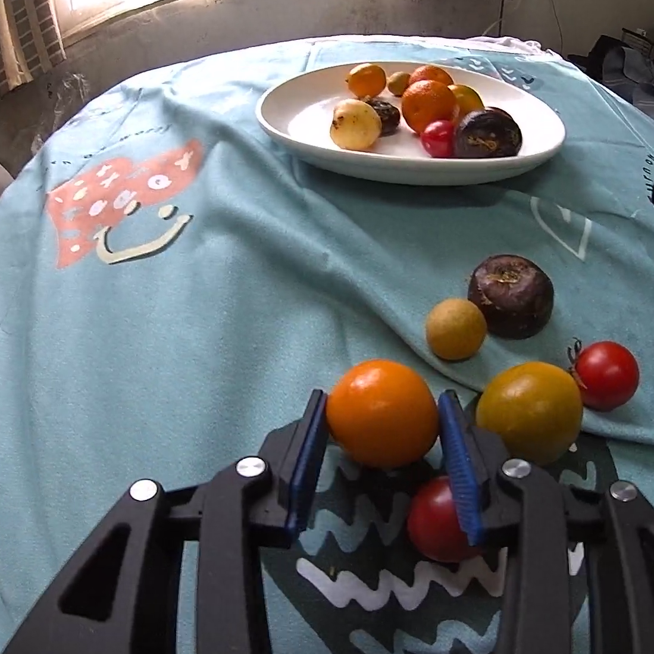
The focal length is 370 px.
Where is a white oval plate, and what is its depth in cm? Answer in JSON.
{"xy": [294, 112], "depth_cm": 28.0}
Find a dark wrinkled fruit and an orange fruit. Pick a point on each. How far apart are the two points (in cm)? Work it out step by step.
Dark wrinkled fruit: at (509, 289), depth ≈ 15.8 cm
Orange fruit: at (380, 410), depth ≈ 10.6 cm
Difference in the image plane ≈ 6.9 cm
Depth difference = 15.8 - 10.6 = 5.2 cm
Distance = sqrt(difference in the image plane^2 + depth difference^2) = sqrt(6.9^2 + 5.2^2) = 8.6 cm
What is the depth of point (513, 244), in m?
0.201
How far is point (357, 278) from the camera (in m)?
0.165
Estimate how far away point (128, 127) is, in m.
0.305
